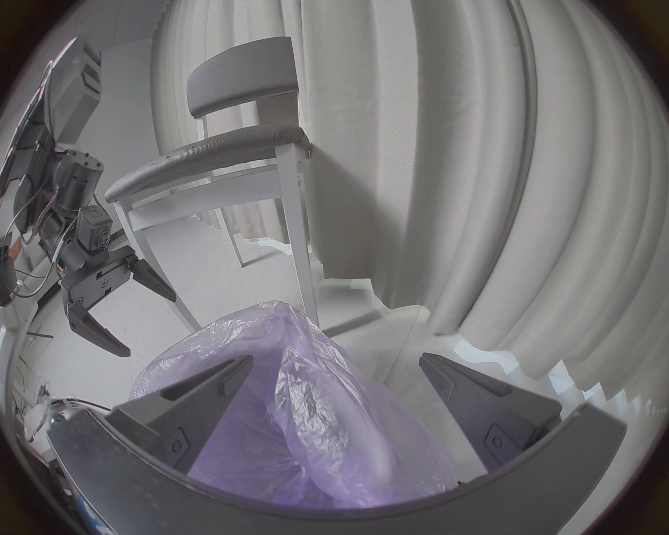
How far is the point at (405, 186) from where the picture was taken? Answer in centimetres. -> Approx. 29.9 cm
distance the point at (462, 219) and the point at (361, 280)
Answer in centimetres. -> Approx. 39.5 cm
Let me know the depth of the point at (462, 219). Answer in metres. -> Approx. 0.282 m
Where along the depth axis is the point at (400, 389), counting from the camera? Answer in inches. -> Approx. 12.8 in
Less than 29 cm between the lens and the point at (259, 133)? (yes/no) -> Yes
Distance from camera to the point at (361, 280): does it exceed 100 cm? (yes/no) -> No
